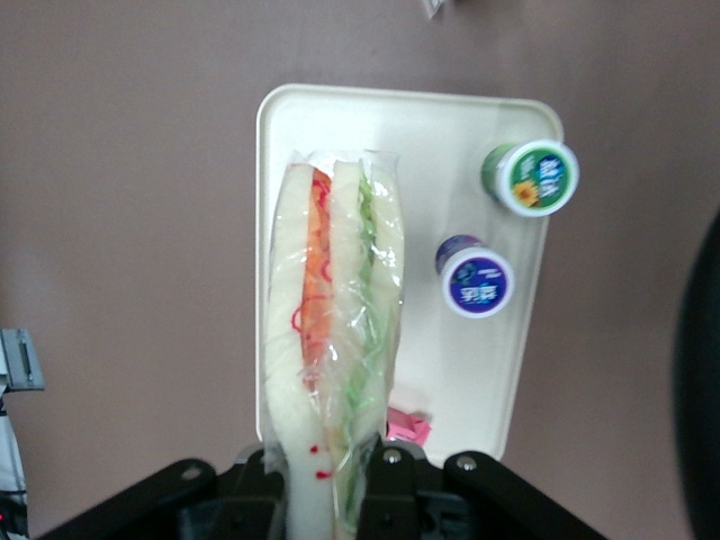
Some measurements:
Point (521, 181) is 8.5 centimeters above the table.
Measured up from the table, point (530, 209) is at 8.5 centimeters.
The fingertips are 27.5 centimeters off the table.
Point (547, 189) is 8.5 centimeters above the table.
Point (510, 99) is 0.0 centimeters above the table.
